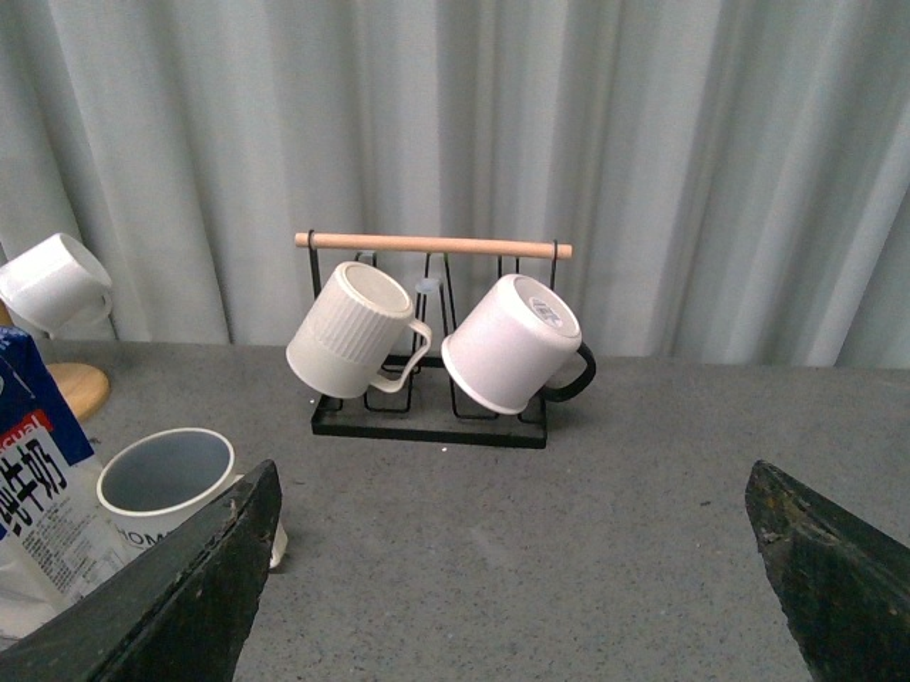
how far the handle at 390,387 from gripper fingers
No need to be exact. Write numbers in words. Forty-three centimetres.
If we only count the gripper's forward direction, how far is the cup at 356,320 from the fingertips? No need to be exact. Write numbers in words. Thirty-three centimetres.
Determine the left-right offset of the cup at 356,320 from the fingertips. No need to be exact. Write numbers in words. Nine centimetres left.
